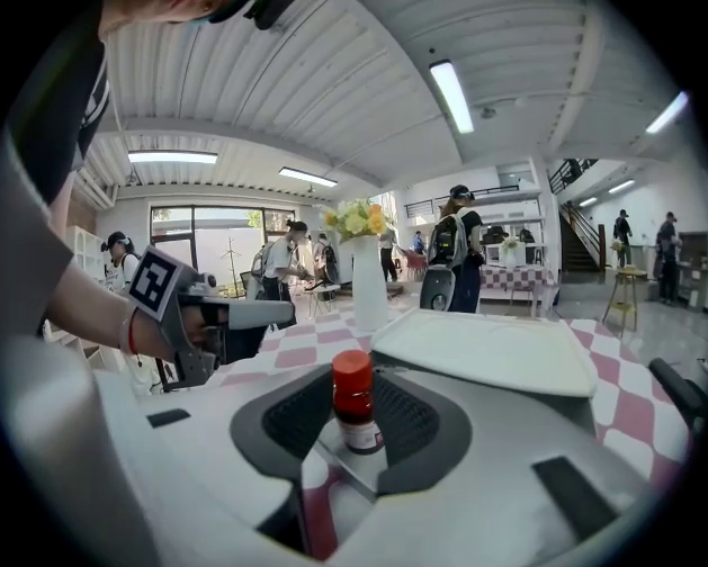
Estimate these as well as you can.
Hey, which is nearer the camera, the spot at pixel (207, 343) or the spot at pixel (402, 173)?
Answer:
The spot at pixel (207, 343) is closest.
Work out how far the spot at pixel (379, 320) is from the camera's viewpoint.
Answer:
It's about 426 mm away.
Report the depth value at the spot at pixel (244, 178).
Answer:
Around 2832 mm.
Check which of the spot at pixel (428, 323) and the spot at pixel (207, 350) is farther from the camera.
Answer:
the spot at pixel (428, 323)
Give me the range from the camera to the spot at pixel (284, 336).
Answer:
I'd estimate 428 mm.
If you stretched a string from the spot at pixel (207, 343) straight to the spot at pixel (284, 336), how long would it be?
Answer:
It's about 284 mm.
